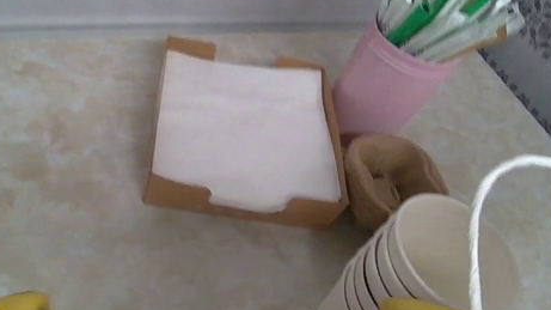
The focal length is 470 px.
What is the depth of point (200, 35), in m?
0.69
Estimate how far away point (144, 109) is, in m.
0.57
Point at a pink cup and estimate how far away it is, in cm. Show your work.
Location: (383, 85)
Edge pixels: (343, 71), (417, 110)
Span in pixels = √((417 − 343)² + (110 − 71)²) = 84 px
Physical span ≈ 9.8 cm
Depth = focal length × physical span / span in pixels = 470 × 9.8 / 84 = 54.8 cm
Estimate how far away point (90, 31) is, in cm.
63.7
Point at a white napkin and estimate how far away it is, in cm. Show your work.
Location: (242, 131)
Edge pixels: (158, 124), (331, 146)
Span in pixels = √((331 − 158)² + (146 − 124)²) = 174 px
Physical span ≈ 19.5 cm
Depth = focal length × physical span / span in pixels = 470 × 19.5 / 174 = 52.7 cm
